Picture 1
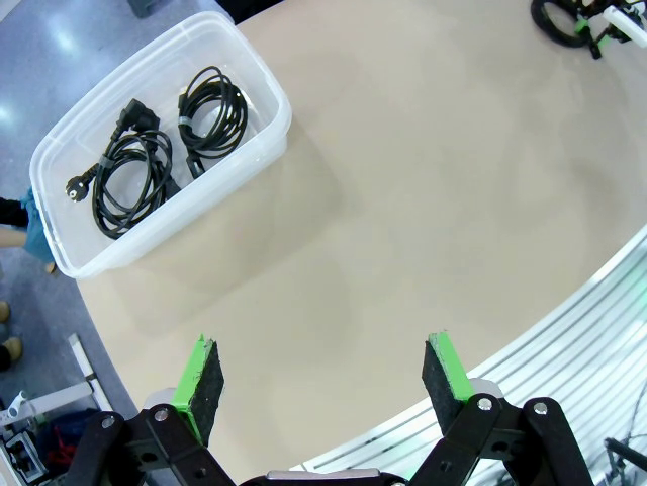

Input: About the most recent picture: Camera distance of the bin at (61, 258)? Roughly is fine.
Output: 14 inches.
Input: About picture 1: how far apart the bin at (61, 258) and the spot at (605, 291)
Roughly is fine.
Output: ~34 inches
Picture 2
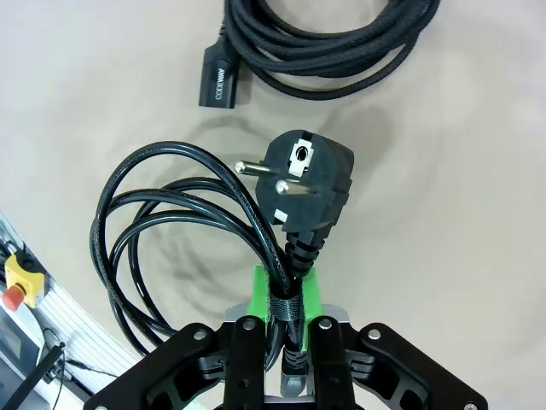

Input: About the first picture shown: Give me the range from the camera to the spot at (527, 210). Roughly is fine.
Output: I'd estimate 17 inches.
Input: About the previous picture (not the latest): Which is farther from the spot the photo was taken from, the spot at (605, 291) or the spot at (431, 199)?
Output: The spot at (605, 291), by depth.
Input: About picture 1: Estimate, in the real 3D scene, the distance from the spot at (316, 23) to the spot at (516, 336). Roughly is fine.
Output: They're about 21 inches apart.
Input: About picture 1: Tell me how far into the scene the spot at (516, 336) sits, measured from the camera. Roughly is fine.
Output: Roughly 17 inches.
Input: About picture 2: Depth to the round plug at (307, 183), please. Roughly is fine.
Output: It's roughly 4 inches from the lens.
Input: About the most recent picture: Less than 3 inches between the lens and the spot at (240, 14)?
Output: Nope
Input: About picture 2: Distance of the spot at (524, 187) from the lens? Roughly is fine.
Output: Looks like 6 inches.
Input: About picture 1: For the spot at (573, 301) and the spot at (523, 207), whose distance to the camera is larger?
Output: I'd go with the spot at (573, 301).
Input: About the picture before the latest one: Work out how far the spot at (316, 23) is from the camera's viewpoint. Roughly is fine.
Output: Estimated at 19 inches.
